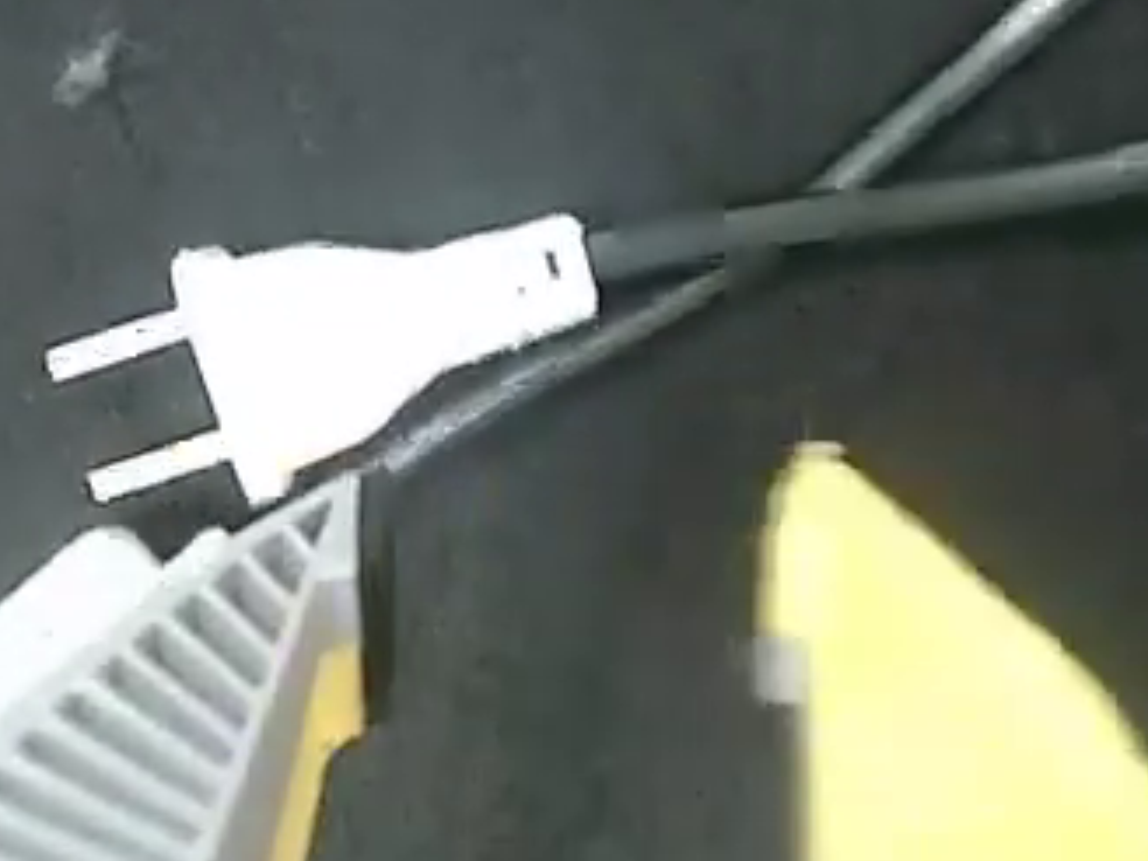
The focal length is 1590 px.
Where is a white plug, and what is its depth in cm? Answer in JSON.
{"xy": [316, 337], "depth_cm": 15.3}
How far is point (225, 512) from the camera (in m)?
0.165
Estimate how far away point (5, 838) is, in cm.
8.9
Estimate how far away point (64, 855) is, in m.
0.088
